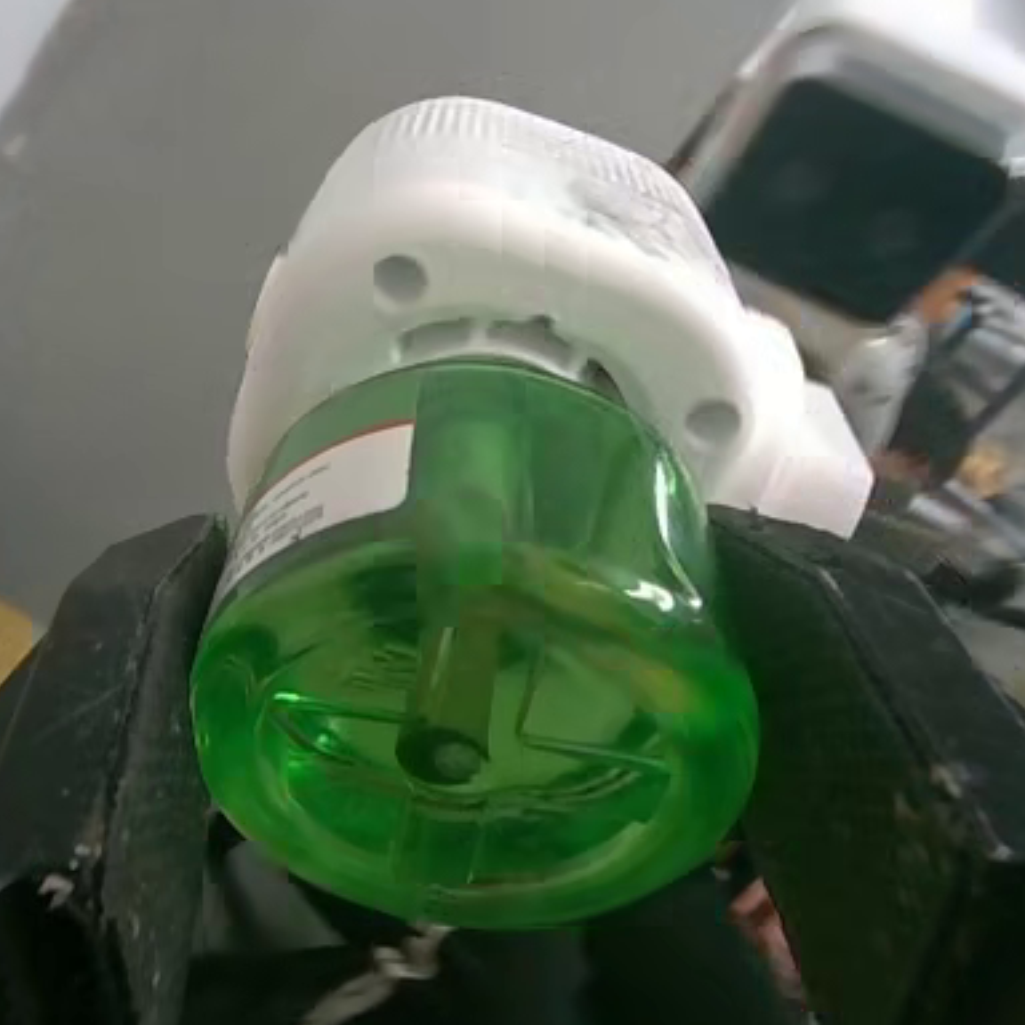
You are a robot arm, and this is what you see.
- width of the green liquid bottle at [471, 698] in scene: 0.04 meters
